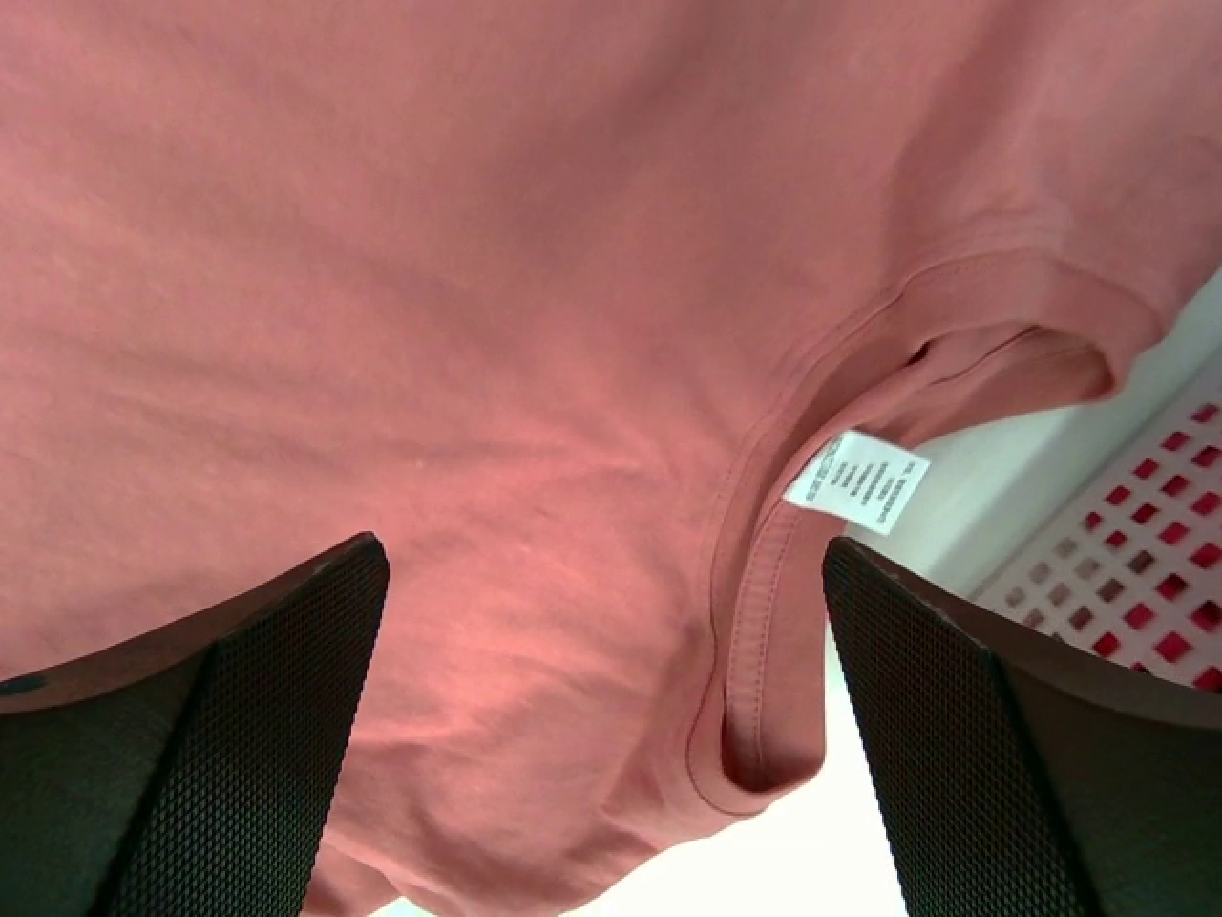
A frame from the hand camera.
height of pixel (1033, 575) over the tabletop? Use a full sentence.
Measured up from the tabletop, pixel (1033, 575) is at 2.1 centimeters.
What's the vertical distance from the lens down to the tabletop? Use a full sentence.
The camera is 20.0 centimeters above the tabletop.
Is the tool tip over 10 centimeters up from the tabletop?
No
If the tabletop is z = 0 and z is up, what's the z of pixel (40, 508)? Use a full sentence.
Pixel (40, 508) is 0.0 centimeters above the tabletop.
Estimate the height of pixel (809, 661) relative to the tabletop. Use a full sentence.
Measured up from the tabletop, pixel (809, 661) is at 2.5 centimeters.
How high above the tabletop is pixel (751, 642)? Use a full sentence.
Pixel (751, 642) is 2.1 centimeters above the tabletop.
